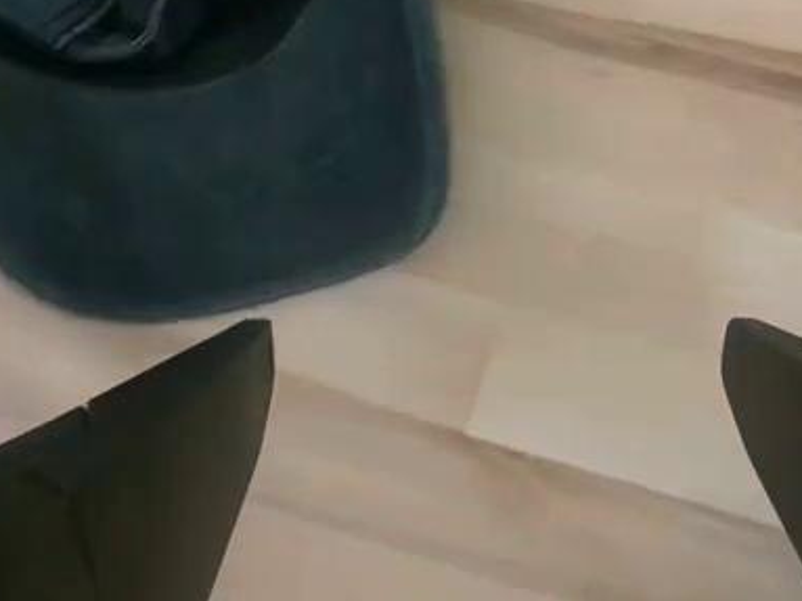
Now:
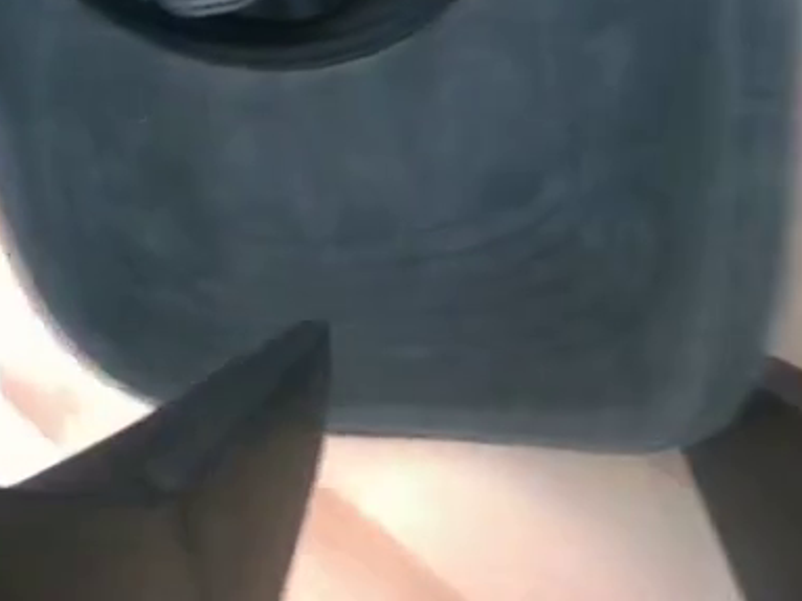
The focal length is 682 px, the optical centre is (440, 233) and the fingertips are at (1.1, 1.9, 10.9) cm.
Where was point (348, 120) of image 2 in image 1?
[201, 116]
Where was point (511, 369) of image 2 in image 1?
[326, 237]
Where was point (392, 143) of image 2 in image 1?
[234, 126]
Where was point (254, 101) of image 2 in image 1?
[130, 111]
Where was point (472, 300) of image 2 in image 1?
[298, 207]
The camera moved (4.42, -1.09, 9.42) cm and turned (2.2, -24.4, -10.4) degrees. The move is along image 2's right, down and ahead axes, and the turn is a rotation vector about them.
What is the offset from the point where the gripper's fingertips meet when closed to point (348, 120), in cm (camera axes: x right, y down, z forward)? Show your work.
Match in image 1: (201, 116)
Lens distortion: small
Without the rotation = (201, 116) rotated by (-2.2, 24.4, 10.4) degrees = (521, 135)
Parallax in x = 521 − 348 = 173 px
Pixels from centre = 521 − 440 = 81 px
Depth = (focal length × move right − pixels from centre × move ahead) / parallax = (682 × 4.42 − 81 × 9.42) / 173 = (3014.44 − 763.02) / 173 = 2251.42 / 173 = 13.0 cm
Right of the camera = (x − centre x) × depth / focal length = (348 − 440) × 13.0 / 682 = -1.8 cm
Down from the camera = (y − centre y) × depth / focal length = (120 − 233) × 13.0 / 682 = -2.2 cm
Offset = (right, down, depth) − fingertips = (-1.8, -2.2, 13.0) − (1.1, 1.9, 10.9) = (-2.9, -4.1, 2.1) cm
Would the fingertips close on that exact spot? no
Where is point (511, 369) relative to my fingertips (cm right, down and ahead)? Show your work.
Match in image 1: (326, 237)
Lens distortion: small
Without the rotation = (326, 237) rotated by (-2.2, 24.4, 10.4) degrees = (619, 270)
Parallax in x = 619 − 511 = 108 px
Pixels from centre = 619 − 440 = 179 px
Depth = (focal length × move right − pixels from centre × move ahead) / parallax = (682 × 4.42 − 179 × 9.42) / 108 = (3014.44 − 1686.18) / 108 = 1328.26 / 108 = 12.3 cm
Right of the camera = (x − centre x) × depth / focal length = (511 − 440) × 12.3 / 682 = 1.3 cm
Down from the camera = (y − centre y) × depth / focal length = (369 − 233) × 12.3 / 682 = 2.5 cm
Offset = (right, down, depth) − fingertips = (1.3, 2.5, 12.3) − (1.1, 1.9, 10.9) = (0.2, 0.6, 1.4) cm
Would the fingertips close on that exact spot? maybe
